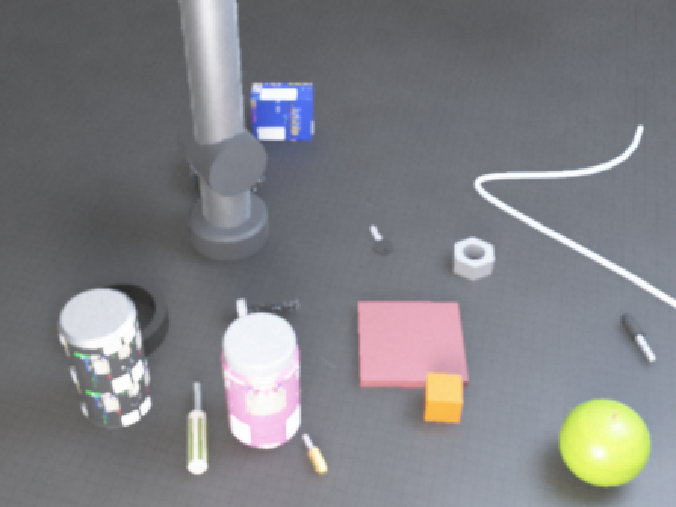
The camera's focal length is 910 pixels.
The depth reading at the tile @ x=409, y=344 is 88.1 centimeters.
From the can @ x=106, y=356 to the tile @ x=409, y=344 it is 29.5 centimeters.
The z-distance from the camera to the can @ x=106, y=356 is 74.2 centimeters.
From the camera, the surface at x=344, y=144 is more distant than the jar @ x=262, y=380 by 38.3 centimeters.
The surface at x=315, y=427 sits 82.1 centimeters from the camera.
